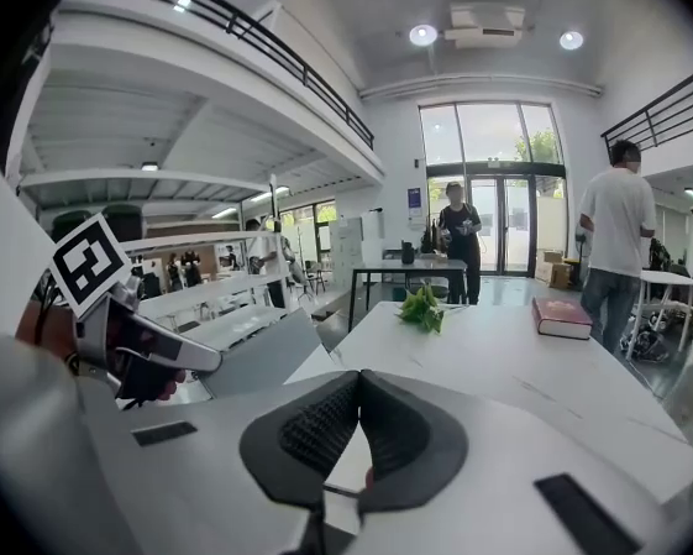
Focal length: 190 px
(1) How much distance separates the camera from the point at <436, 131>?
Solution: Around 3.63m.
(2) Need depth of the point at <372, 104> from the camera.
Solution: Around 3.90m.
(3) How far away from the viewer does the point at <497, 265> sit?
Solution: Around 3.68m.
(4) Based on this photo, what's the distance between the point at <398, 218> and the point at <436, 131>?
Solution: Around 2.50m.
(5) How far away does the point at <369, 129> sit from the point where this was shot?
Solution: Around 4.11m.
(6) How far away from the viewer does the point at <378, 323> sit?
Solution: Around 0.59m.
